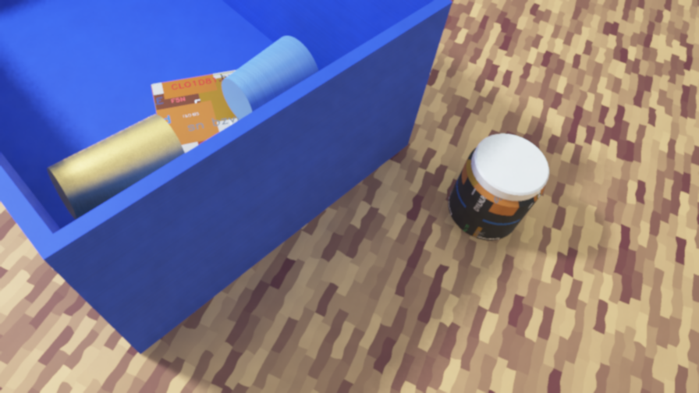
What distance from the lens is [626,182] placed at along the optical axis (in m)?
0.654

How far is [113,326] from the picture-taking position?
0.409 m

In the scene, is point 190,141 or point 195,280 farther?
point 190,141

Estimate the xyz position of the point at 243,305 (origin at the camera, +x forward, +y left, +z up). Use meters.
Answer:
(0.518, 0.111, -0.115)

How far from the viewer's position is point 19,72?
65.5 cm

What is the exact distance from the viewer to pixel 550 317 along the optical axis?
0.542 metres

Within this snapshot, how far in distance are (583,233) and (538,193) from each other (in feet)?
0.417

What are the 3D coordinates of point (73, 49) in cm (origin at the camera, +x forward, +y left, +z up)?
(68.6, 38.5, 20.5)

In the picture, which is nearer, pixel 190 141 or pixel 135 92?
pixel 190 141

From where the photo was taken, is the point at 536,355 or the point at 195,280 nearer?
the point at 195,280

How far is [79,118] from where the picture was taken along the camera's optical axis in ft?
2.047

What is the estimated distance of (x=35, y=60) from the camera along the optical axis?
668mm

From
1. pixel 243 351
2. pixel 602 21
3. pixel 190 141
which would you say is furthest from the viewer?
pixel 602 21

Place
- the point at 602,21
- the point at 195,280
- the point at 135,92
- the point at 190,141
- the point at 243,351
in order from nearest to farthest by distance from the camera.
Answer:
1. the point at 195,280
2. the point at 243,351
3. the point at 190,141
4. the point at 135,92
5. the point at 602,21

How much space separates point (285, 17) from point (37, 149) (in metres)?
0.353

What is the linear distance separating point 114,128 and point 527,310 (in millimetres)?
544

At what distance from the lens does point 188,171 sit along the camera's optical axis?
1.126 feet

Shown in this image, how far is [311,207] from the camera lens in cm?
55.2

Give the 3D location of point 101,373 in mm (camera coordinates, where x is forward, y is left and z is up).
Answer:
(469, 237, -169)

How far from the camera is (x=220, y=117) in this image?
0.620 meters

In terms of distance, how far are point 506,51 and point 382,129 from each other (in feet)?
1.113

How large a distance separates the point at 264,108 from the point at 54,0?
1.863 feet

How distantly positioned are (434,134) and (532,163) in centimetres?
17.1
